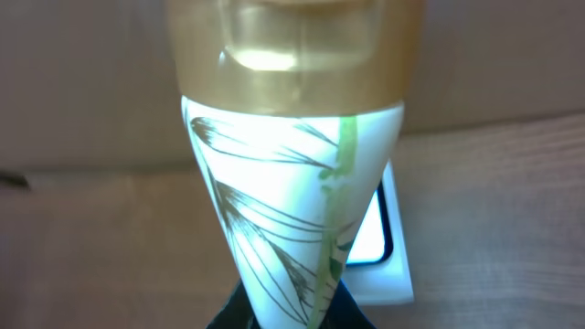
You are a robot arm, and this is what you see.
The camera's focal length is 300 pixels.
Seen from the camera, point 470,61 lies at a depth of 0.236 m.
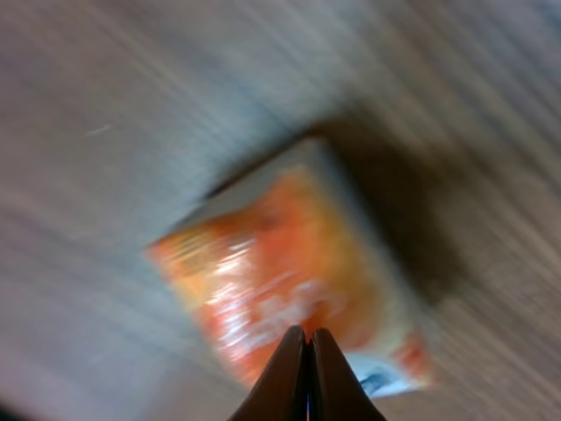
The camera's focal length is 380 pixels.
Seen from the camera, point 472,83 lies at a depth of 0.087 m.
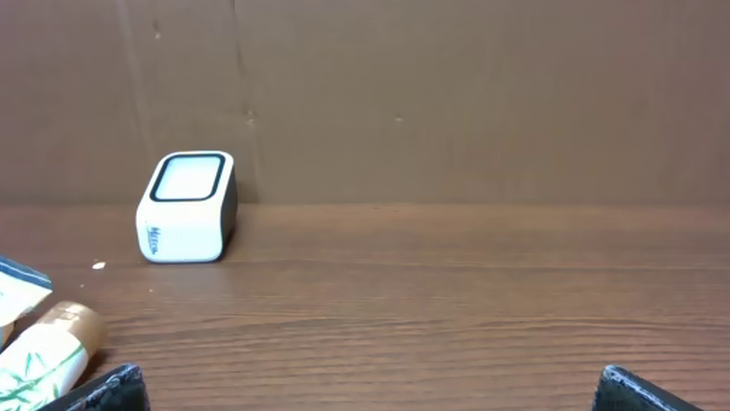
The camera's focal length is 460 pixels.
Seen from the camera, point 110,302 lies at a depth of 0.435 m.
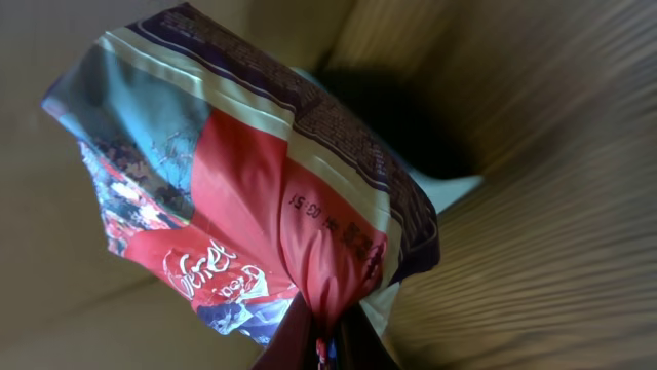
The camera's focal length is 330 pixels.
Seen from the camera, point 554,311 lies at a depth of 0.187 m.
